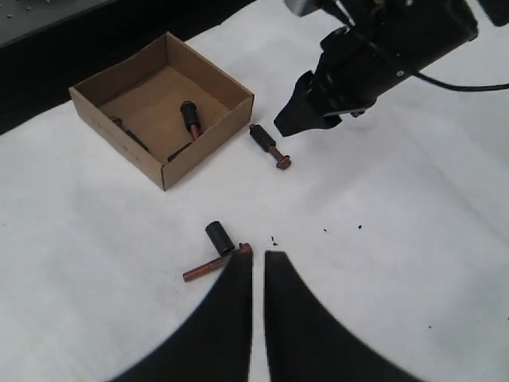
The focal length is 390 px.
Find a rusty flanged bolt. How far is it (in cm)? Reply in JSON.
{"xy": [260, 135], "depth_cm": 47.3}
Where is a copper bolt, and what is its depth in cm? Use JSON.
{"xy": [207, 268], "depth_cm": 38.8}
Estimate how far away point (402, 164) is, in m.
0.496
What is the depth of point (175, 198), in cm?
43.0
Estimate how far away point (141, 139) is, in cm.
46.0
